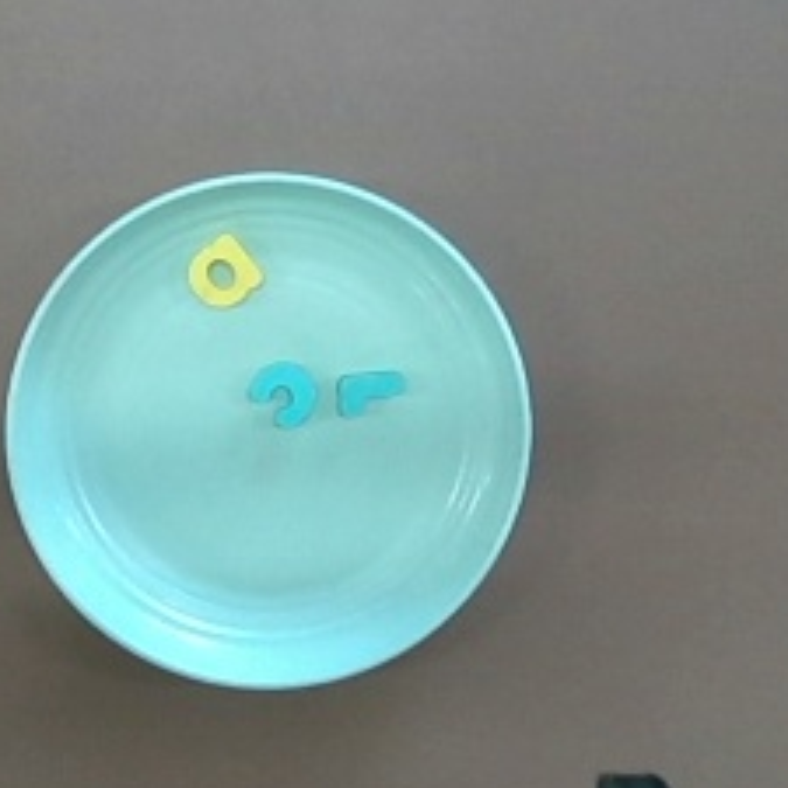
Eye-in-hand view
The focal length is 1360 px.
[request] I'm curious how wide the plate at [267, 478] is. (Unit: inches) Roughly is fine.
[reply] Just about 8 inches.
